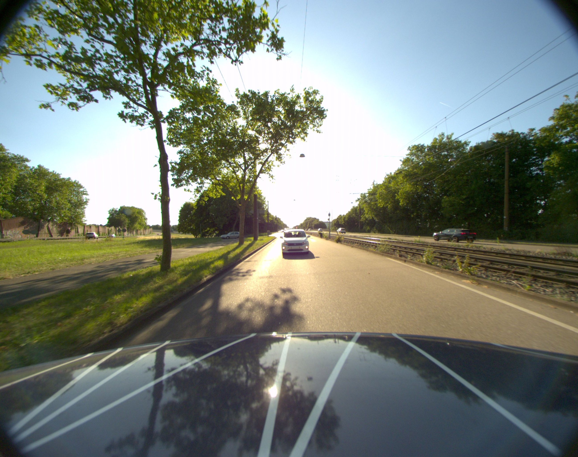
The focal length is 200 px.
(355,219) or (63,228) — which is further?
(355,219)

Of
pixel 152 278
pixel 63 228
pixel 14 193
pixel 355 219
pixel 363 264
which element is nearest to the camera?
pixel 152 278

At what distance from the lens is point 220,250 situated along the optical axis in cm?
1564

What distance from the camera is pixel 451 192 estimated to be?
32687 millimetres

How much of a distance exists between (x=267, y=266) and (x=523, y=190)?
3574 centimetres

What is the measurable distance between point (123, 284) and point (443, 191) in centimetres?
4529

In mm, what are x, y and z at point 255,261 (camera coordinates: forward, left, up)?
(10445, 1769, -1600)

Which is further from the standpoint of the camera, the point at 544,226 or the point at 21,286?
the point at 544,226

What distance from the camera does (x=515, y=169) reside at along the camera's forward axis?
27.0 meters

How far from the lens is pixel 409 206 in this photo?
40.8 meters

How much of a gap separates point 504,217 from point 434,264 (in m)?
27.6

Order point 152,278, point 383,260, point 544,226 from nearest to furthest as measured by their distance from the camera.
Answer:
point 152,278 → point 383,260 → point 544,226

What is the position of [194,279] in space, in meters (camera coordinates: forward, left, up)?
(6.13, 2.89, -1.46)

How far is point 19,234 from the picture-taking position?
40.1 m

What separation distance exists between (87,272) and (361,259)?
1194cm

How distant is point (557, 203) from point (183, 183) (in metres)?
36.4

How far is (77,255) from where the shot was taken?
13132 mm

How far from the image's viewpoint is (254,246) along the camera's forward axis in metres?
17.1

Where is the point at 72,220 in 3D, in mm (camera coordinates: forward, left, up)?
(59805, 64168, 3056)

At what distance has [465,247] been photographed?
14.4 m

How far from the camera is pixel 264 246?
1832cm

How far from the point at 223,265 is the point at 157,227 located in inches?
112

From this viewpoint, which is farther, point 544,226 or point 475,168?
point 475,168
